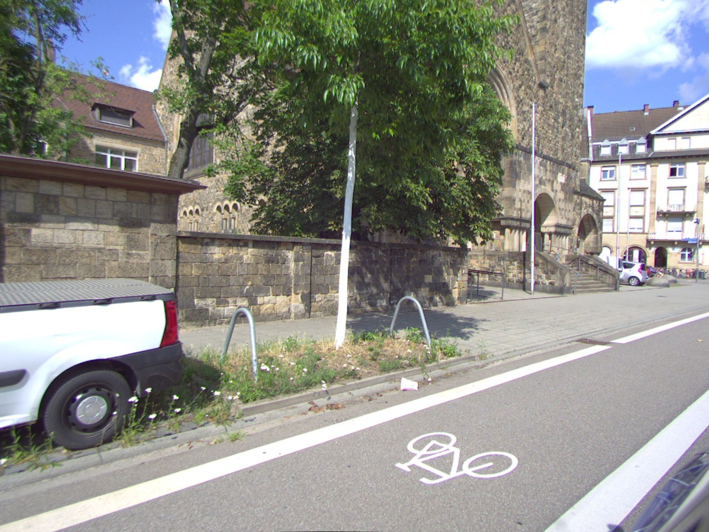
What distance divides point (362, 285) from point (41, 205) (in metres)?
6.82

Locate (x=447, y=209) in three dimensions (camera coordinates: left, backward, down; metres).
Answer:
(-2.77, -13.26, -1.64)

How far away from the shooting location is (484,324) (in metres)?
10.0

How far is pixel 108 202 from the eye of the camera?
22.8 ft

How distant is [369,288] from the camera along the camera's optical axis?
11074 millimetres

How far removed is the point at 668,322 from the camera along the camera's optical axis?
11865mm

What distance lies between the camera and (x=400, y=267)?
463 inches

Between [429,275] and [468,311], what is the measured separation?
1.47 m

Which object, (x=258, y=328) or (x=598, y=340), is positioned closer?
(x=258, y=328)

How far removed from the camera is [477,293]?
17338 mm

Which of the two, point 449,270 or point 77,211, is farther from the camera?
point 449,270

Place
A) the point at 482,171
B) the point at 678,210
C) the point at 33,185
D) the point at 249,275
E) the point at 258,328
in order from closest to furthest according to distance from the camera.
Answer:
the point at 33,185, the point at 258,328, the point at 249,275, the point at 482,171, the point at 678,210

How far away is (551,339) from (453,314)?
3.01 meters

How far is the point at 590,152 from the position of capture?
64.2 meters

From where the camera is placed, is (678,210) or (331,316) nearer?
(331,316)

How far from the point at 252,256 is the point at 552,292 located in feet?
51.9

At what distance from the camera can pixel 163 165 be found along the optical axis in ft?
106

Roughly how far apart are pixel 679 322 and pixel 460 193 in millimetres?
6448

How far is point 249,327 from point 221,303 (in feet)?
2.39

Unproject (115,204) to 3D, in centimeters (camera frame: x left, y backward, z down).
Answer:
(393, -700, -96)

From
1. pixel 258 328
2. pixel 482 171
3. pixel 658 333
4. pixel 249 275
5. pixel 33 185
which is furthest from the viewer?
pixel 482 171

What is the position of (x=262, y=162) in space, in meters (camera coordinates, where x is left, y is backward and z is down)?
(2.03, -9.57, -2.19)

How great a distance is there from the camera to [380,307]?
11.4 meters
